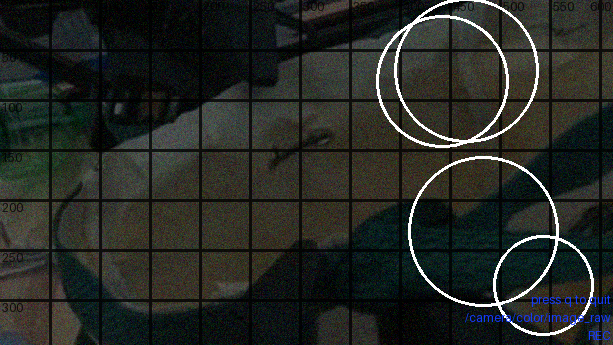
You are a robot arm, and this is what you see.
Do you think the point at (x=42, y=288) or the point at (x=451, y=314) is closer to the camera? Closer: the point at (x=451, y=314)
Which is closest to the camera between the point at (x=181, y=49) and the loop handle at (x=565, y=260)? the loop handle at (x=565, y=260)
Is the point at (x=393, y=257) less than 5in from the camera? yep
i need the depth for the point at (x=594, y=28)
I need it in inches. 7.9in or so.
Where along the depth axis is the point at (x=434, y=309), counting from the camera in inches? Depth: 3.0in.
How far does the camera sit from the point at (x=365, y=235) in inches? Around 3.6in.
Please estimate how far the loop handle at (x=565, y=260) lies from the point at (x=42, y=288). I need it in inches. 14.3in or so.
